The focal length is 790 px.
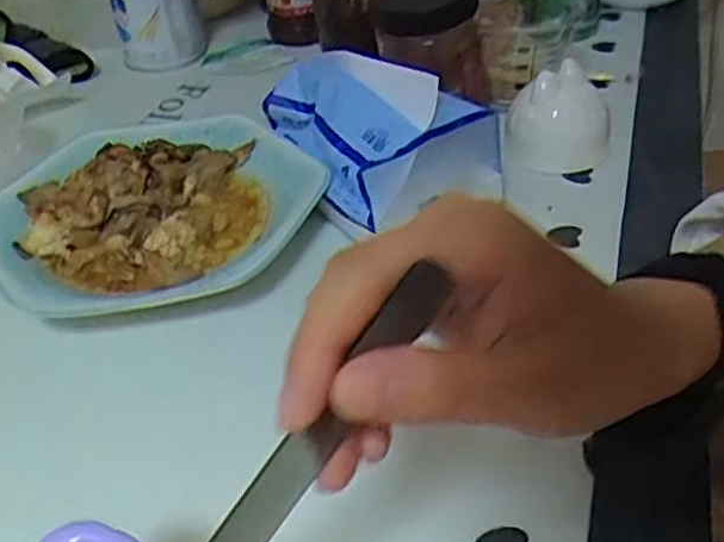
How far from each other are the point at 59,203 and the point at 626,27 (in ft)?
1.71

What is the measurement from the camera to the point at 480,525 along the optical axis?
31.3 centimetres

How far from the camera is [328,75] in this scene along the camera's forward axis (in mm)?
473

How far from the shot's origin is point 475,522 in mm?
313

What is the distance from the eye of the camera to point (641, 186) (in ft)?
1.63

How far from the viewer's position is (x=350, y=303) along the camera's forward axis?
0.614 feet

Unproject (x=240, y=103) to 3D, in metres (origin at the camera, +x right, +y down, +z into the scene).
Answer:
(-0.102, -0.142, 0.659)

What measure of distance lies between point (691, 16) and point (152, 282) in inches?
25.45

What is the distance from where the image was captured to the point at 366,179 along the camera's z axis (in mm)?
416

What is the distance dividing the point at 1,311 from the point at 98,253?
7.5 cm

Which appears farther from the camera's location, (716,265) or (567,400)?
(716,265)

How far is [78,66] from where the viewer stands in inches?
26.86

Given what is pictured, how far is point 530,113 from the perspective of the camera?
0.51 meters

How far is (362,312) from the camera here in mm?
188

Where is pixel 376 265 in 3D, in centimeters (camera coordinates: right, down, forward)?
(0.3, -0.1, 18.7)

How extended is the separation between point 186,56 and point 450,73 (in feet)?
0.86

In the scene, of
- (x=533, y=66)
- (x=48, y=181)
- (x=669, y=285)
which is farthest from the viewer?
(x=533, y=66)

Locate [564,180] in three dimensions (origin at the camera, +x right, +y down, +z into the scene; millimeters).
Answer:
(130, -58, 501)

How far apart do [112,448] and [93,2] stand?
0.47 metres

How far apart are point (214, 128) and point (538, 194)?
0.22m

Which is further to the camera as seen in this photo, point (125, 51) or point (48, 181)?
point (125, 51)

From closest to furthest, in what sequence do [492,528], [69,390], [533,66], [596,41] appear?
[492,528] → [69,390] → [533,66] → [596,41]

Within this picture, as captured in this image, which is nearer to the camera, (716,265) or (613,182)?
(716,265)
